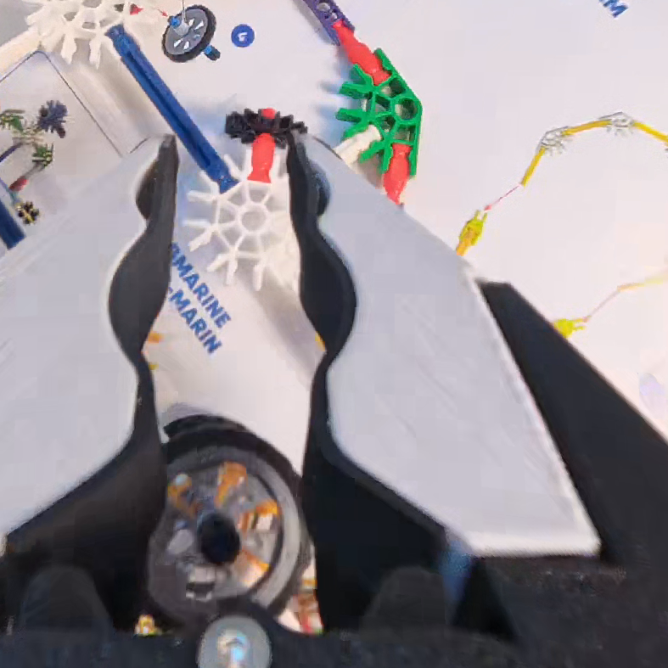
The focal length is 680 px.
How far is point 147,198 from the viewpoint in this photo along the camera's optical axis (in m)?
0.110

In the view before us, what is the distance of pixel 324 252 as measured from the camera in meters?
0.102

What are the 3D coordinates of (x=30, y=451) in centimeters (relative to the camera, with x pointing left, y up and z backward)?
(3.2, -1.2, -7.1)

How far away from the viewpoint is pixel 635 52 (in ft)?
0.634

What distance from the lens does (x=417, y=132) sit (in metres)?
0.189

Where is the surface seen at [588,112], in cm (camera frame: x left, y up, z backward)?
(-7.0, 6.4, -19.5)

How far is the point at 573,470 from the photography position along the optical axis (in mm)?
77

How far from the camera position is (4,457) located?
0.229ft

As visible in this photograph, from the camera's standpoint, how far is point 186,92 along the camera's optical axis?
19.0 cm

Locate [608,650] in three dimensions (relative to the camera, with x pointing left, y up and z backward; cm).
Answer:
(-2.1, -2.5, -6.5)

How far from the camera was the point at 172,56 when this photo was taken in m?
0.187

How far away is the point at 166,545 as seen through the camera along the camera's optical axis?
0.160 metres
